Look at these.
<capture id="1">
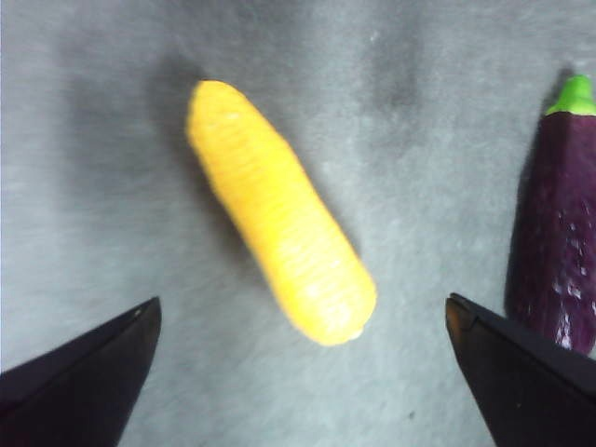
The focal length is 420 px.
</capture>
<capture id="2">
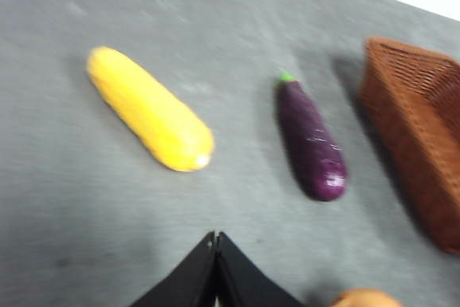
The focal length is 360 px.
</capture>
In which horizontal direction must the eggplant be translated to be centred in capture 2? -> Left.
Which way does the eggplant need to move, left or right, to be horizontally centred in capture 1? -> Left.
